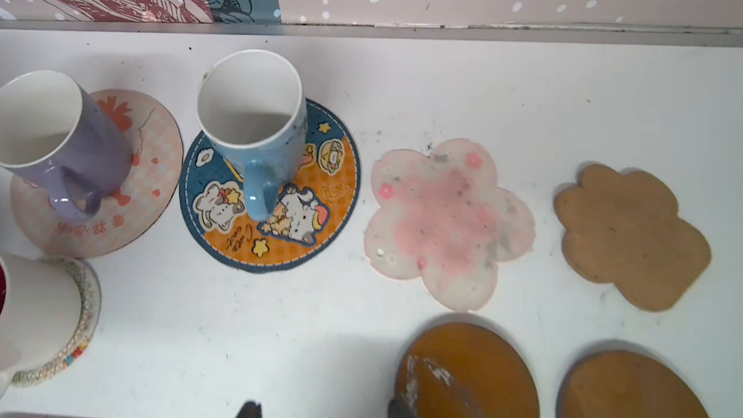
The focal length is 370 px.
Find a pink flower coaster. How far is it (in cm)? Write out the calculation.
Location: (449, 226)
Edges: (371, 179), (520, 255)
Span in the image = √((520 - 371)² + (255 - 179)²) = 167 px
Actual span ≈ 14.9 cm
Distance = focal length × actual span / span in the image = 370 × 14.9 / 167 = 33.0 cm
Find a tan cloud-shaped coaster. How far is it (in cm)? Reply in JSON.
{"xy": [630, 244], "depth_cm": 32.2}
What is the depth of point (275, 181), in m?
0.302
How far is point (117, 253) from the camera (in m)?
0.351
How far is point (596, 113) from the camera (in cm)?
37.4
